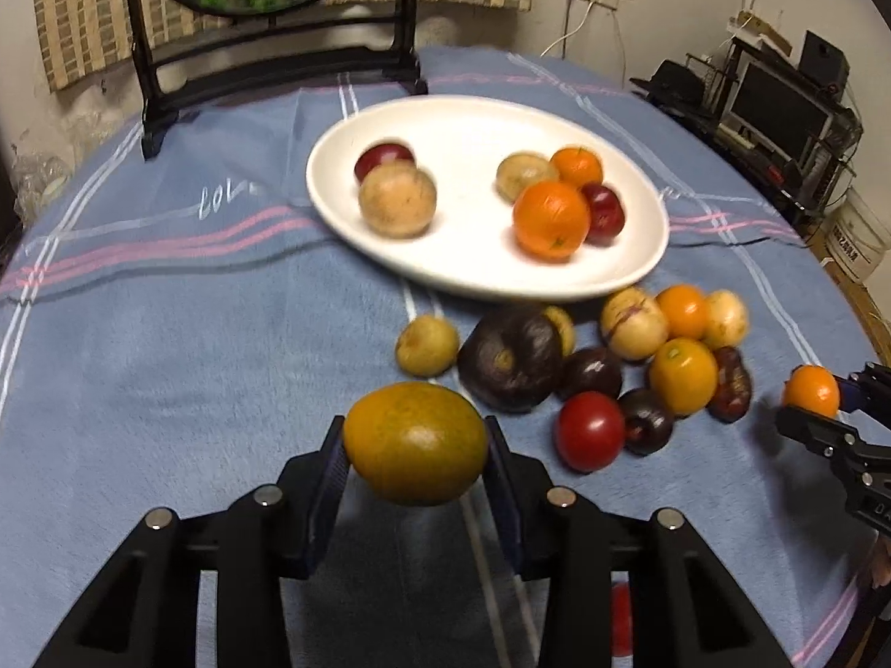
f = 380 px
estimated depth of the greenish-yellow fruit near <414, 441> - 91 mm
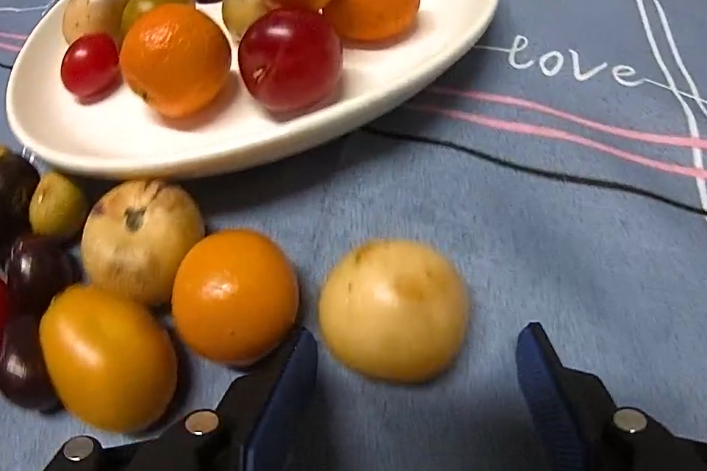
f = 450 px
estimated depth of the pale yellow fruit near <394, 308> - 100 mm
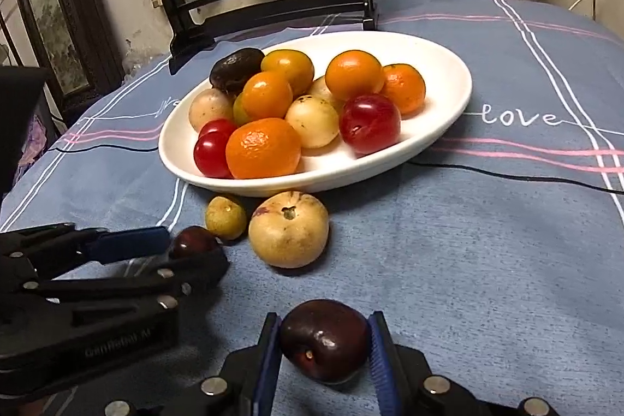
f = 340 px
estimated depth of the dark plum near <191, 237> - 169 mm
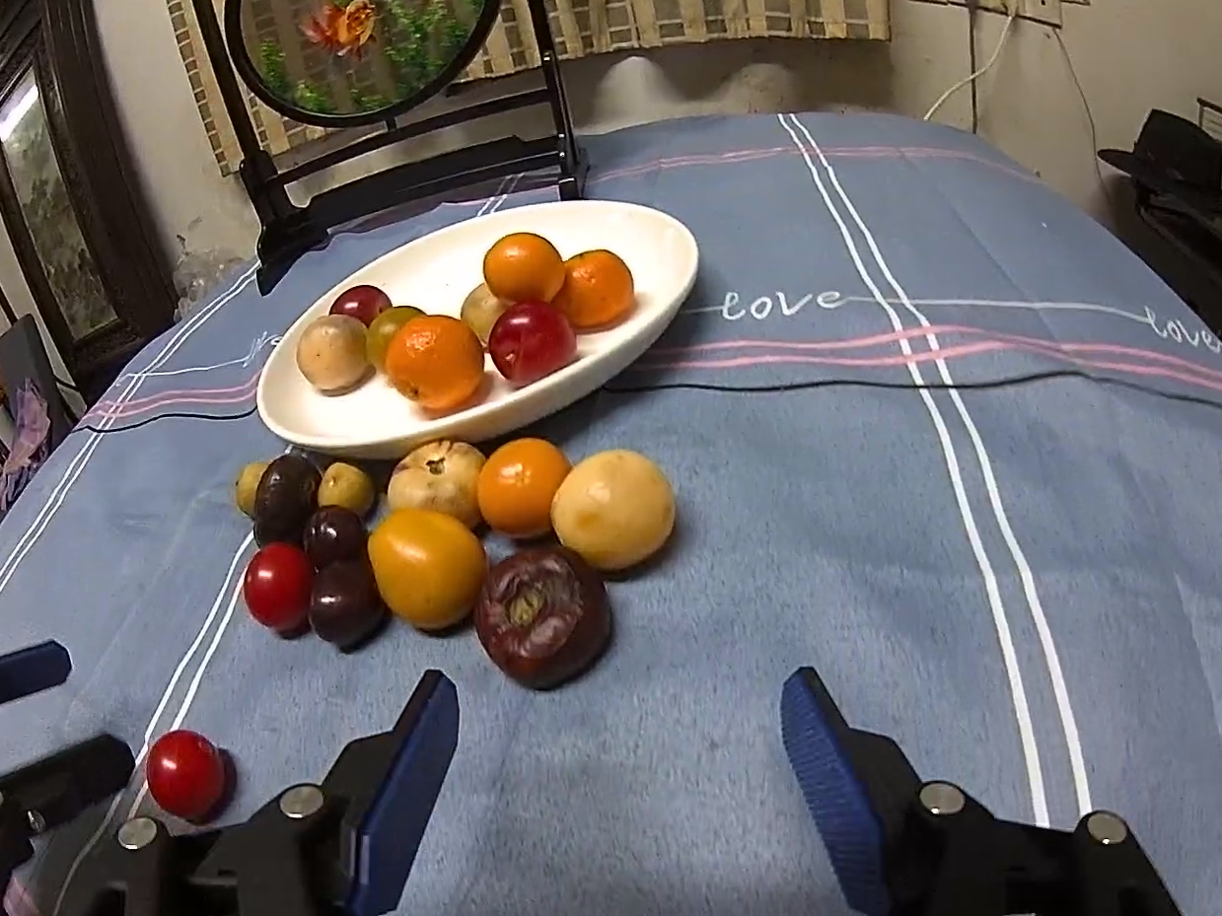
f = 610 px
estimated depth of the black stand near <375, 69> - 433 mm
